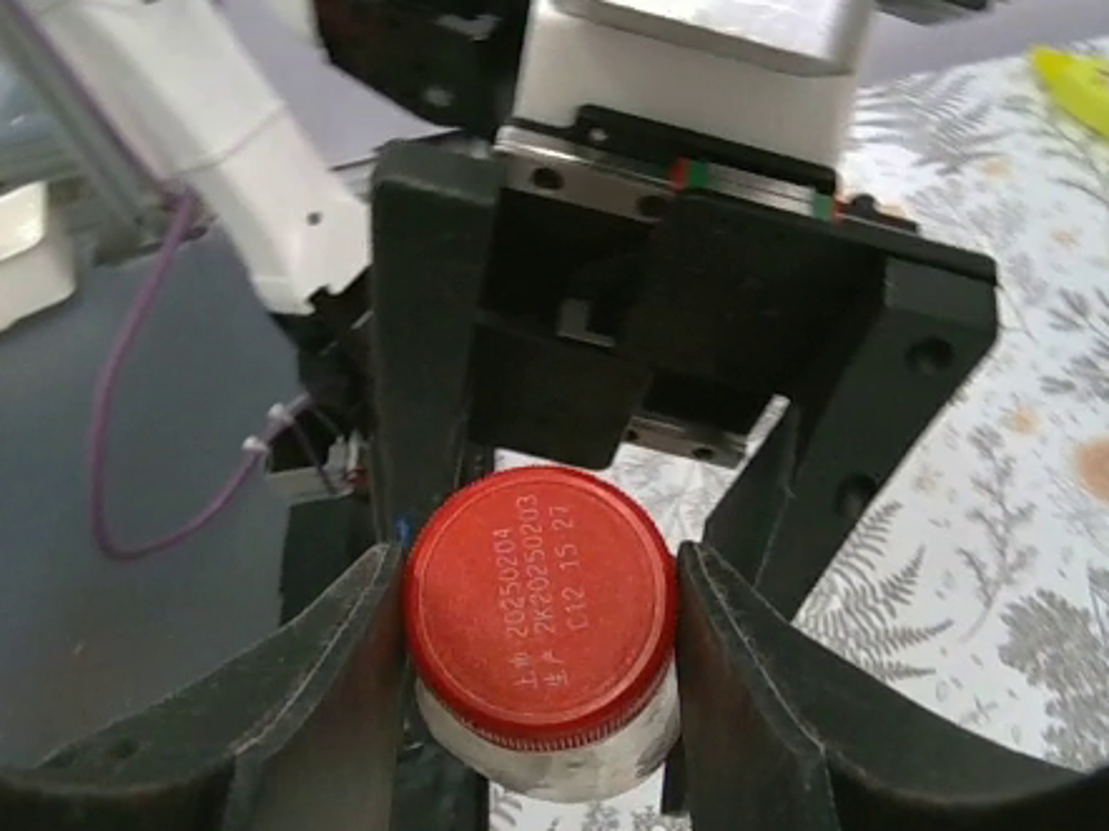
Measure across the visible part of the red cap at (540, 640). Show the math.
Physical span ≈ 4.0 cm
Edges: (540, 468), (540, 749)
Span in pixels = 749 - 468 = 281 px
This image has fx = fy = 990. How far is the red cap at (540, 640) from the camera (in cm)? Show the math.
Distance = focal length · physical span / span in pixels = 990 · 4.0 / 281 = 14.1 cm
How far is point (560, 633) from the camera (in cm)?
13.5
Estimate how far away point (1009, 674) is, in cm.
45.9
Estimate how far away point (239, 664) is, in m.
0.095
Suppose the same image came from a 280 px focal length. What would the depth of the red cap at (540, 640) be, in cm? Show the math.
Distance = focal length · physical span / span in pixels = 280 · 4.0 / 281 = 4.0 cm
